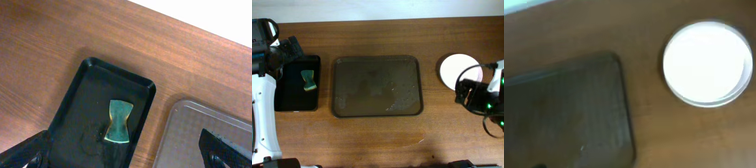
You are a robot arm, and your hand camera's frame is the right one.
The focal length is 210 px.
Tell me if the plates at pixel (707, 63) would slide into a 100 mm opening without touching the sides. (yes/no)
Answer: No.
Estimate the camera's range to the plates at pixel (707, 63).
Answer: Approximately 47.8 cm.
